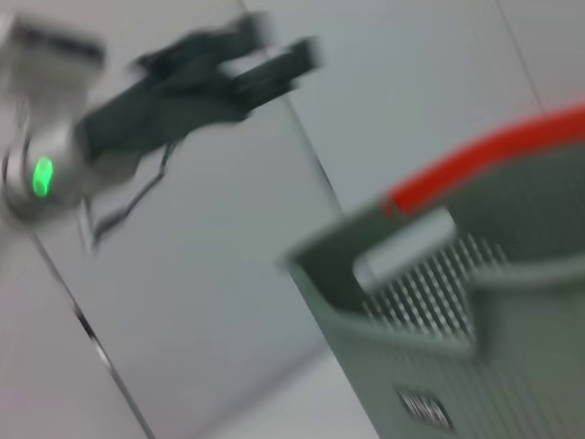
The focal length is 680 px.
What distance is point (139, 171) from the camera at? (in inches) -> 34.2
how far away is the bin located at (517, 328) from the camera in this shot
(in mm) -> 285
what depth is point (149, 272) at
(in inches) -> 34.3
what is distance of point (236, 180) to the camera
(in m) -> 0.912
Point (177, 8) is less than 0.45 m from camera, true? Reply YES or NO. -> NO
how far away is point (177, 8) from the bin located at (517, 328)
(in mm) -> 722
